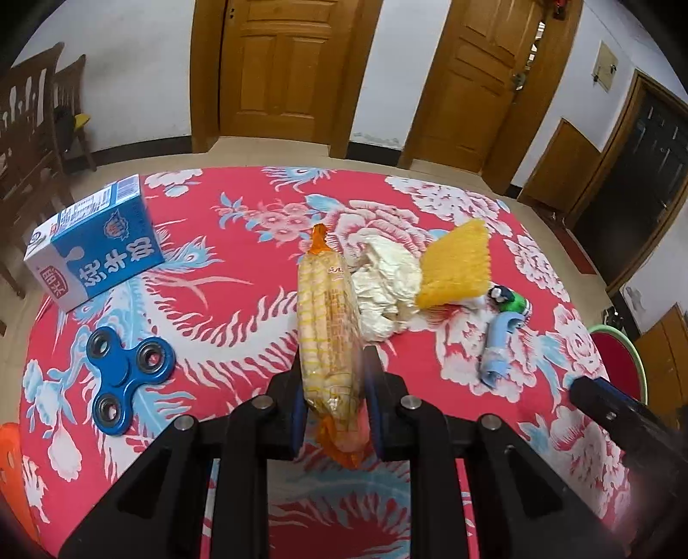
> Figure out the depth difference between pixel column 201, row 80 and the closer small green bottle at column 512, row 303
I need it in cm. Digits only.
82.4
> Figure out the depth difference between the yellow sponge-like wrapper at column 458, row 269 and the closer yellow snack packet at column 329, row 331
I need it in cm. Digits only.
5.5
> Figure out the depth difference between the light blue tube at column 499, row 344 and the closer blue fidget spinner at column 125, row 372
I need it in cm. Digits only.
5.0
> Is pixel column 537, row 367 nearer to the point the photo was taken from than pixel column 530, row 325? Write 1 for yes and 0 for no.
1
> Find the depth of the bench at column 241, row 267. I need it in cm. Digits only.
18.4
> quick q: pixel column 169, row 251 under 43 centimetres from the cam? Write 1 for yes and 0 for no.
1
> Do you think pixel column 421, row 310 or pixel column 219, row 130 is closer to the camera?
pixel column 421, row 310
